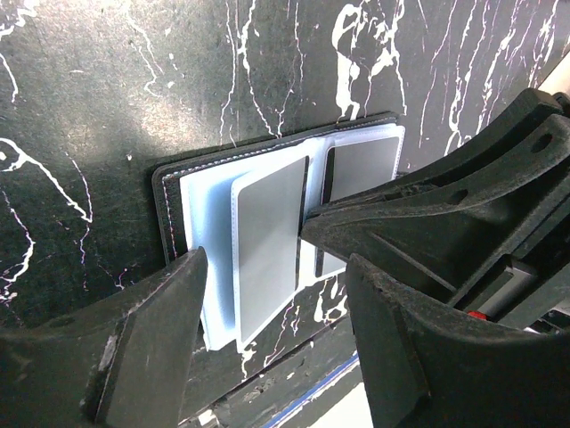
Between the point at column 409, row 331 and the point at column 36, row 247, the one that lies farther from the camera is the point at column 36, row 247.
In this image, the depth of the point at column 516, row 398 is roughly 5 cm.
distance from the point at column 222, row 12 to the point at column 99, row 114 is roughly 6 cm
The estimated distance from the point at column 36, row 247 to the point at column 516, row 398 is 13 cm.
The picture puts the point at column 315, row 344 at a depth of 28 cm.
